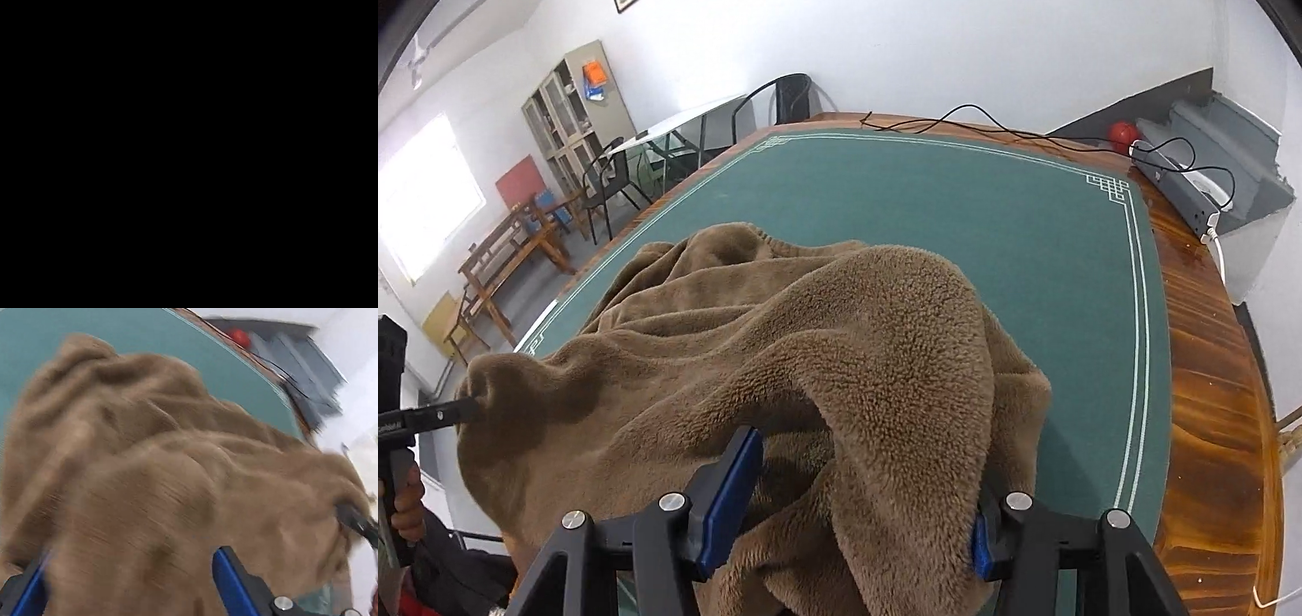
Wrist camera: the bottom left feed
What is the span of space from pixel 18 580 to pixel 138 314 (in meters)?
0.560

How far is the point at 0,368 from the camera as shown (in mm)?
215

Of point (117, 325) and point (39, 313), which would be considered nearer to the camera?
point (39, 313)

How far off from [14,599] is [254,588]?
0.078 meters

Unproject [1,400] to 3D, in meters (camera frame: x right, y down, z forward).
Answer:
(-0.170, -0.062, 0.196)

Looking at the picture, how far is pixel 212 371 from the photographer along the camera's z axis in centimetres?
50.8

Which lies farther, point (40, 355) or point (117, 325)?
point (117, 325)

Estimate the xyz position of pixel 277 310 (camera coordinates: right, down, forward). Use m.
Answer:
(0.764, -1.198, 1.785)

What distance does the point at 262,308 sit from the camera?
1.779 metres

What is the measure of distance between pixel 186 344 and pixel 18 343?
1.165 feet

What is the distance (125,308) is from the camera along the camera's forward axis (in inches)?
19.24

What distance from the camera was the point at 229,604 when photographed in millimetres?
85

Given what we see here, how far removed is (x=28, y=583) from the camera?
6.9 cm

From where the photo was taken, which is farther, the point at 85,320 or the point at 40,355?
the point at 85,320

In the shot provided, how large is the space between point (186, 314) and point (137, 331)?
1.105 feet

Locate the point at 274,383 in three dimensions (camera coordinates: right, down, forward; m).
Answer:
(0.271, -0.240, 0.764)

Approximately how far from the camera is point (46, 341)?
0.920ft

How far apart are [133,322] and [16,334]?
0.249m

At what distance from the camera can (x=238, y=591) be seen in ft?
0.267

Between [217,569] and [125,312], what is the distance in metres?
0.523

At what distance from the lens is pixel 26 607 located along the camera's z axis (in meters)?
0.060
